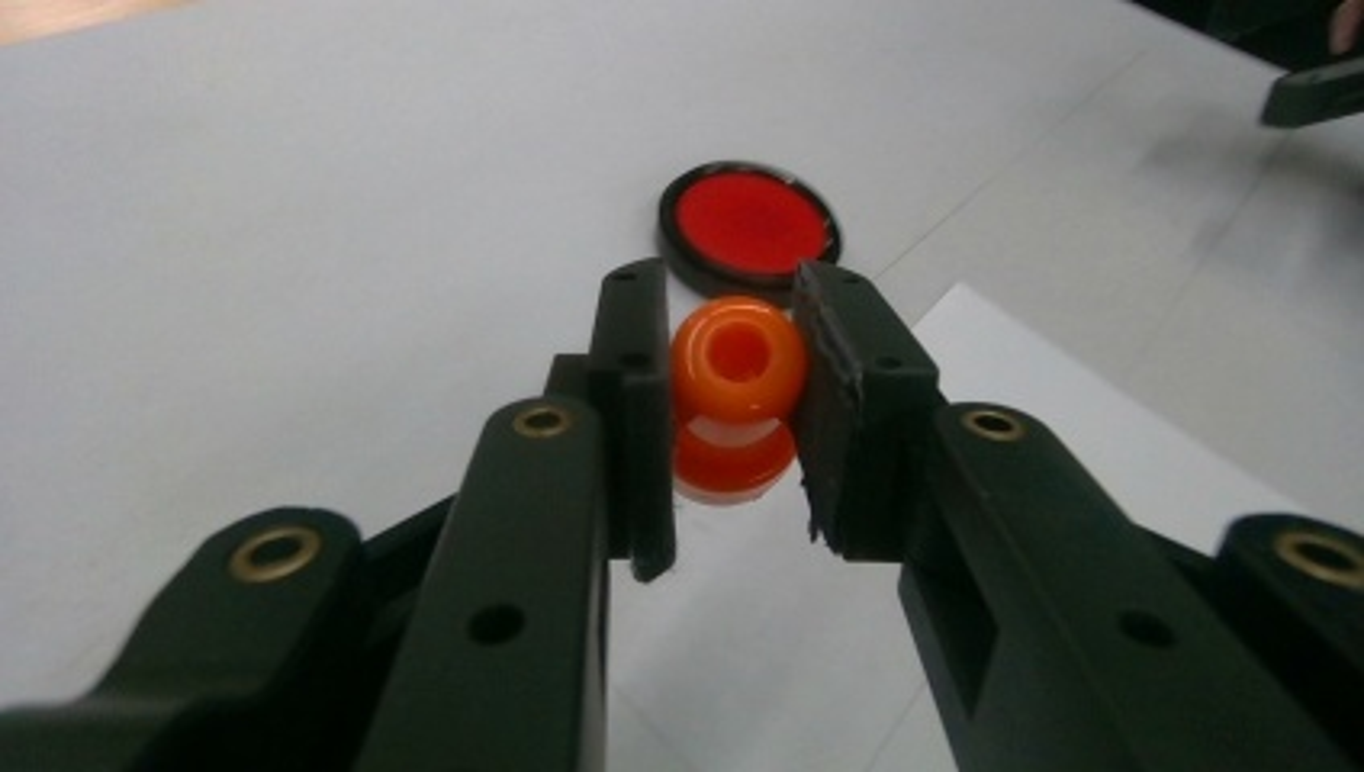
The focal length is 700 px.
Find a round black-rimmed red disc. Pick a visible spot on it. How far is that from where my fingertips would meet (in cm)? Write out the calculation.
Where the fingertips would meet: at (713, 356), depth ≈ 10.8 cm
Round black-rimmed red disc: at (744, 220), depth ≈ 25.4 cm
Forward = object depth - fingertip depth = 25.4 - 10.8 = 14.6 cm
Right of the fingertips ≈ 1.8 cm
Down from the fingertips ≈ -5.6 cm
Distance = sqrt(forward^2 + right^2 + down^2) = sqrt(14.6^2 + 1.8^2 + (-5.6)^2) = 15.7 cm
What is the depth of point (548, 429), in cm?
8.0
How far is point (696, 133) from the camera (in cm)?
30.1
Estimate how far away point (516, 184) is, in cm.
26.3
